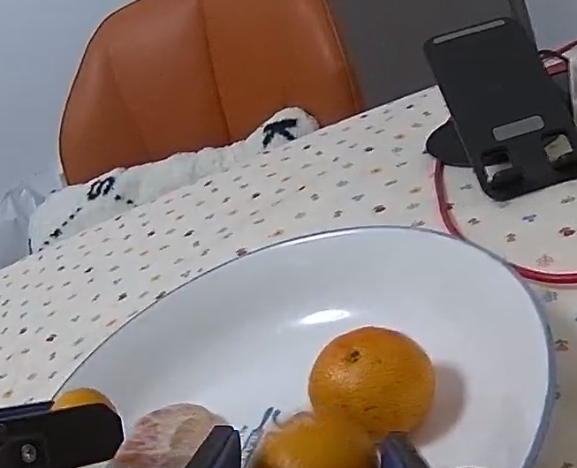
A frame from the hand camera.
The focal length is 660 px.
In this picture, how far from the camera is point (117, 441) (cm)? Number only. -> 18.8
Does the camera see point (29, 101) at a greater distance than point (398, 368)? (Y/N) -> Y
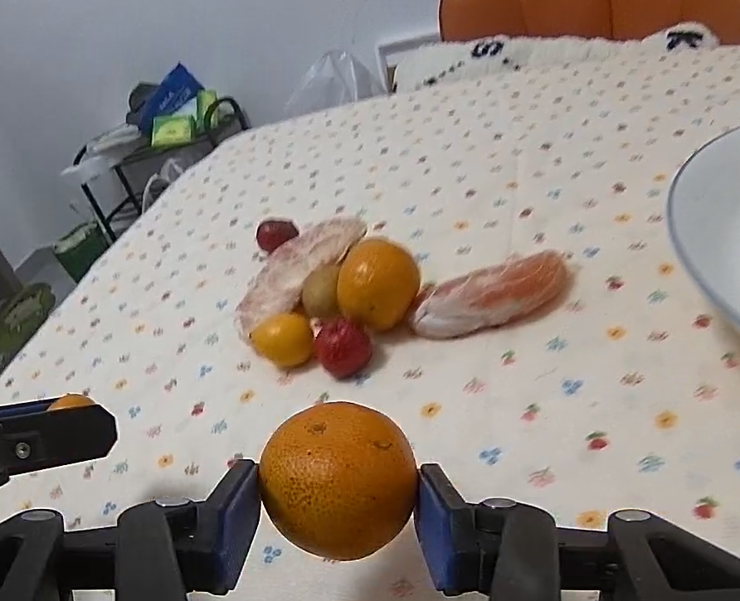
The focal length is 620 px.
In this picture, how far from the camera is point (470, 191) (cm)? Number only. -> 36.2
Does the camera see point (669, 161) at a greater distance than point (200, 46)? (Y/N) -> N
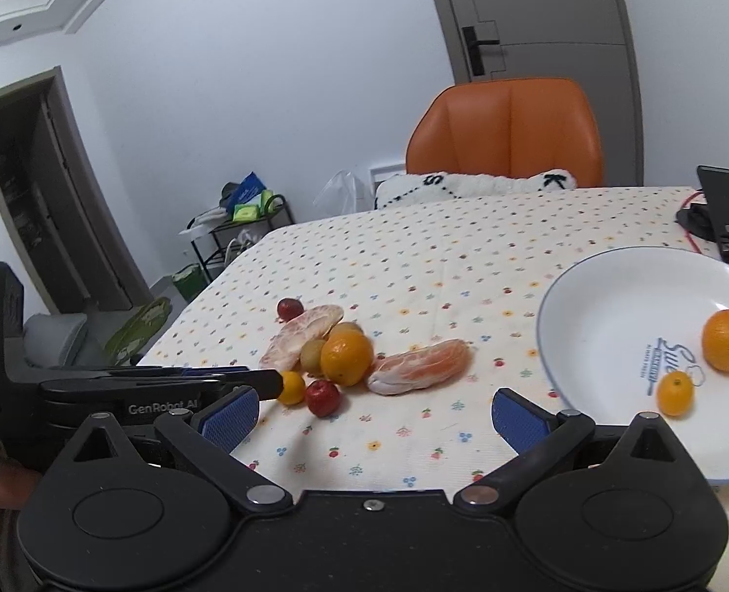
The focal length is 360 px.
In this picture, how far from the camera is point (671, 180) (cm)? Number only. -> 104.2
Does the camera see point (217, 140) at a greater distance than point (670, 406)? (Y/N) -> Y
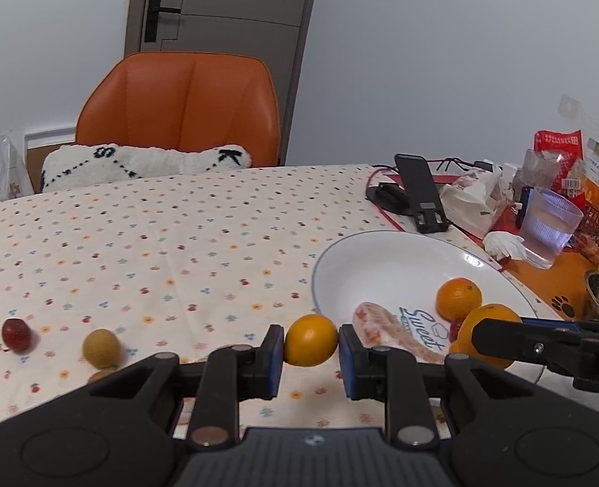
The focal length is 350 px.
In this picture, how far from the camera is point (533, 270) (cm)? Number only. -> 41.5
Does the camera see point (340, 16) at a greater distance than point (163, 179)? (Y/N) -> Y
